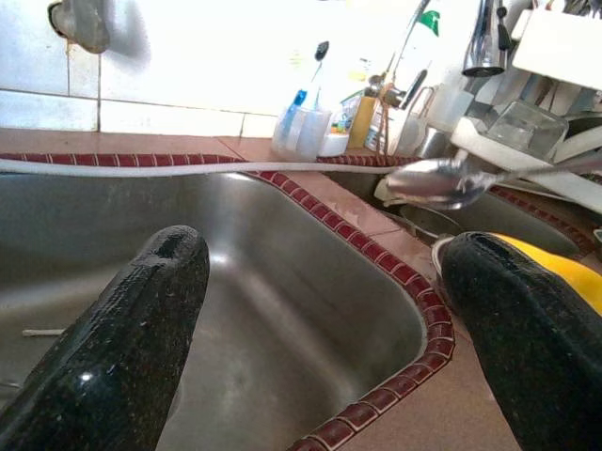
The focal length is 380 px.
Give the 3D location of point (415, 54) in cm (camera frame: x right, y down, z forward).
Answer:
(19.0, -29.1, 63.5)

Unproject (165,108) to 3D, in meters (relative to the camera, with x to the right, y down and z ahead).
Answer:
(-0.170, -0.146, 0.464)

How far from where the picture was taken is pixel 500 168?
2.474 feet

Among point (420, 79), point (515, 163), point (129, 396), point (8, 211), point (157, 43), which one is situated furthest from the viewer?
point (515, 163)

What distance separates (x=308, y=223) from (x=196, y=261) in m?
0.341

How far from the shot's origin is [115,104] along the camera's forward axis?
426 mm

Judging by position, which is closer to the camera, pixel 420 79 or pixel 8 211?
pixel 8 211

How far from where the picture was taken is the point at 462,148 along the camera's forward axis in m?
0.797

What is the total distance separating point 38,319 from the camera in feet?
1.237

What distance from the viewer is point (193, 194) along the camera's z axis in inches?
17.38

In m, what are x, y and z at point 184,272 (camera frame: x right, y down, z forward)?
(-0.026, 0.010, 0.084)

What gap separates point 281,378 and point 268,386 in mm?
18

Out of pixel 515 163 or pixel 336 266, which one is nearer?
pixel 336 266

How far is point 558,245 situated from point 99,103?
28.65 inches

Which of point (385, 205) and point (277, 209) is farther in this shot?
point (385, 205)

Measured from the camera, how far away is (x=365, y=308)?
0.383 m

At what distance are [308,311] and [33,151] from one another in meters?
0.321

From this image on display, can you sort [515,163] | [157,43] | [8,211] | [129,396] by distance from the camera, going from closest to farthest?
[129,396], [8,211], [157,43], [515,163]

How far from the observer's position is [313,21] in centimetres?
53.0

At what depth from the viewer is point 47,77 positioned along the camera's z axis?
1.225 feet

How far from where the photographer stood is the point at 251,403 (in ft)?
1.221

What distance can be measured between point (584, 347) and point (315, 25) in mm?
563

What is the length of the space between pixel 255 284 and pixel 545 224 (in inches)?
21.01
